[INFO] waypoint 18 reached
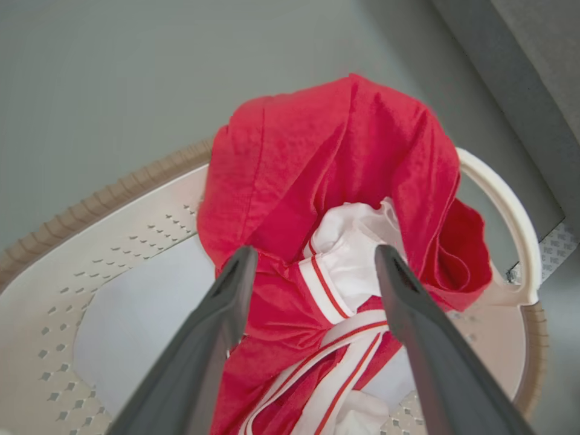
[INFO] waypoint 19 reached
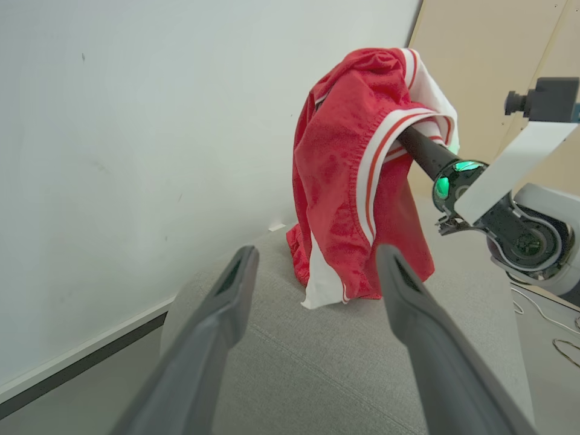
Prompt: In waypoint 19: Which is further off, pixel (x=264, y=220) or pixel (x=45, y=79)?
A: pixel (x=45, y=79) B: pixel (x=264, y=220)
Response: B

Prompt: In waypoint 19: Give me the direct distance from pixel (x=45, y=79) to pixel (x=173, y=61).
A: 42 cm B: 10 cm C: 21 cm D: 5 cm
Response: C

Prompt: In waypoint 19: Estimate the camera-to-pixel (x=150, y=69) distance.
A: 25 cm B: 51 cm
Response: B

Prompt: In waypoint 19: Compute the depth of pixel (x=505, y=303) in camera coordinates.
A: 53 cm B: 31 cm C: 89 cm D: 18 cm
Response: A

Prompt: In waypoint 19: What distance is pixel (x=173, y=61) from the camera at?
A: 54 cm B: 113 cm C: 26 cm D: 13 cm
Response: A

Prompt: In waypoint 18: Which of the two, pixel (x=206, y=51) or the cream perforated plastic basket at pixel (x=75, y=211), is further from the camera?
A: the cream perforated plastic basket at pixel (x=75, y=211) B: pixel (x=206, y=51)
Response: B

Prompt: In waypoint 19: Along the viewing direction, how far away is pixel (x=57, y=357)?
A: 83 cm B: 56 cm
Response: B

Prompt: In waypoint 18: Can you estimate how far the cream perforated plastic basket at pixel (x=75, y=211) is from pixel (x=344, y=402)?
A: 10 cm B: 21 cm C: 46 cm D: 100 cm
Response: B

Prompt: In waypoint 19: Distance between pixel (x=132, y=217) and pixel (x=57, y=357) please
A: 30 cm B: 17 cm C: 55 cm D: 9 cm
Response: A

